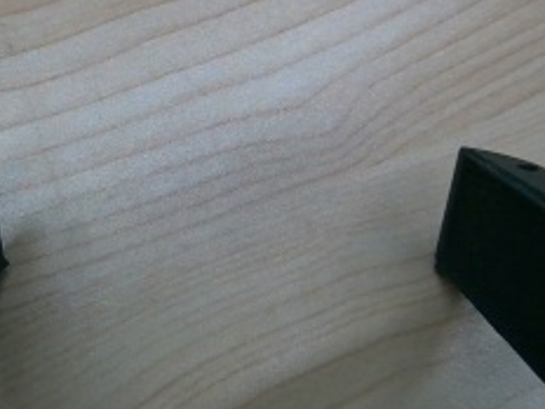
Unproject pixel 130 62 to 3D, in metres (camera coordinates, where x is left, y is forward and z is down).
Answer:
(0.033, 0.115, -0.033)

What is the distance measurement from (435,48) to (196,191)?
0.07 meters

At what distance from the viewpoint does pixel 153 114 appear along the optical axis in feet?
0.37

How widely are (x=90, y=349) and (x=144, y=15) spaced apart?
7.9 centimetres

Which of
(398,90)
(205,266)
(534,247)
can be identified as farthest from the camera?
(398,90)

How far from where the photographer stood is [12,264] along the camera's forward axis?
9.4 cm

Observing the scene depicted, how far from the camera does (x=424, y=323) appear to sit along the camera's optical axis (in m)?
0.10

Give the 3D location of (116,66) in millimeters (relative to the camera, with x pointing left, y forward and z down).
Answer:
(36, 114, -32)

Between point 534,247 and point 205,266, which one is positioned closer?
point 534,247

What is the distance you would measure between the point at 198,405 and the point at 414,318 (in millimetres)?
45

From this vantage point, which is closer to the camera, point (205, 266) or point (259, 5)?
point (205, 266)

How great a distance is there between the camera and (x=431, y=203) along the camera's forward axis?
0.379 ft

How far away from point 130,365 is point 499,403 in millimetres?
68

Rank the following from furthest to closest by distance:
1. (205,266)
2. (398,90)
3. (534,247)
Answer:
(398,90) > (205,266) > (534,247)

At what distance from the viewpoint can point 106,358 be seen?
0.300 feet

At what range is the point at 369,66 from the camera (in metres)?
0.13

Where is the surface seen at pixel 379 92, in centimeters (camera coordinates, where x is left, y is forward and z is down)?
(-2.4, 12.4, -2.6)

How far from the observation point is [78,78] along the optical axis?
0.11 metres

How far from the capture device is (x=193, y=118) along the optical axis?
113 mm

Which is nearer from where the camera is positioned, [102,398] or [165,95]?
[102,398]

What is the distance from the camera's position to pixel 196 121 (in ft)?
0.37

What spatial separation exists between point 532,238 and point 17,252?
0.291 feet

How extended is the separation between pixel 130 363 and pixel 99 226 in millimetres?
28
